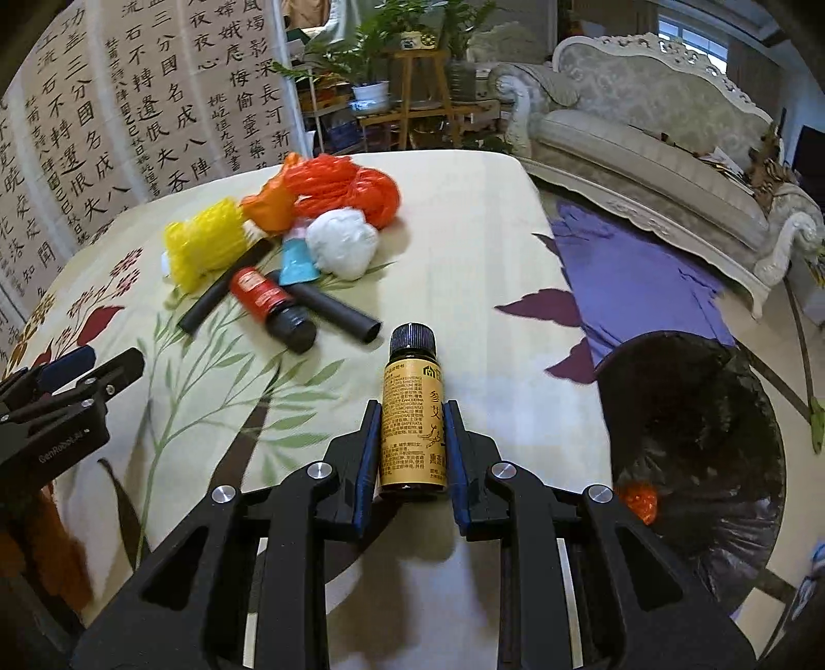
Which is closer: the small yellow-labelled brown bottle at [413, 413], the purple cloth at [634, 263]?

the small yellow-labelled brown bottle

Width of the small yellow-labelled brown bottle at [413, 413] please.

22 mm

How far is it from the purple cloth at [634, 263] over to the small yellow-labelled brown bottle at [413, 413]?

1400 mm

